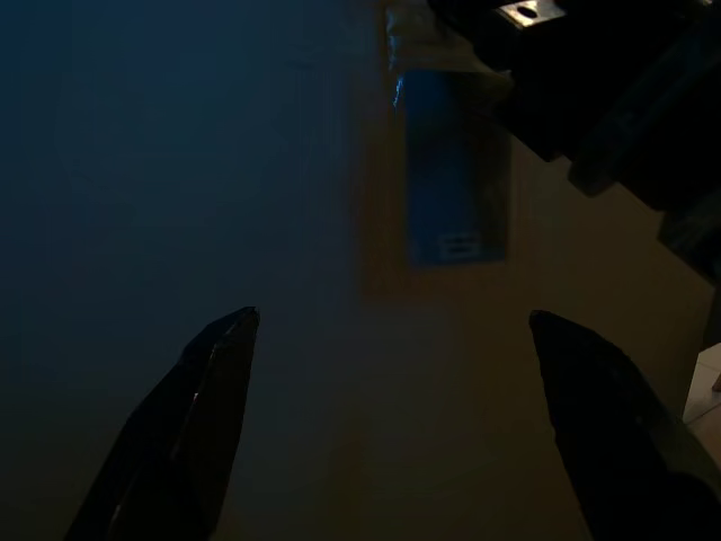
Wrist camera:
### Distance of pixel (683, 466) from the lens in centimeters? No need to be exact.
6 centimeters

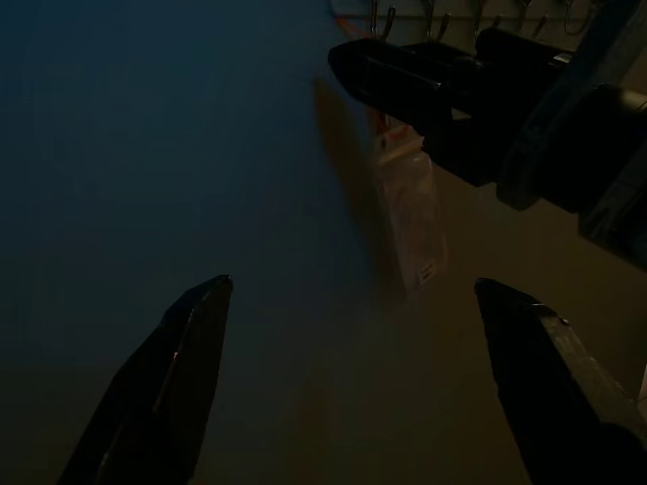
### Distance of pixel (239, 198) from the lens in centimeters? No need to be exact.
23 centimeters

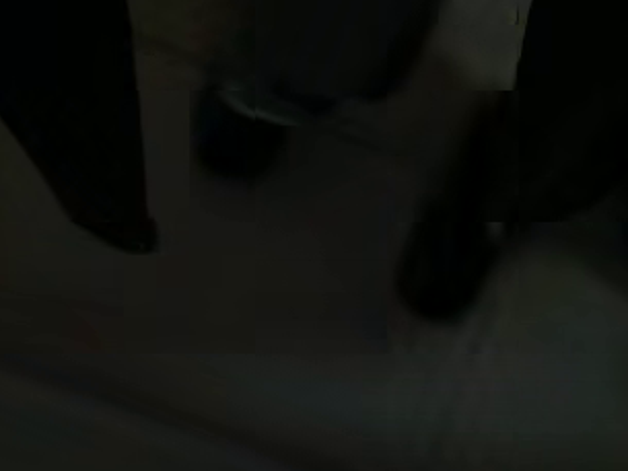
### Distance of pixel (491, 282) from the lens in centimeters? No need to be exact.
64 centimeters

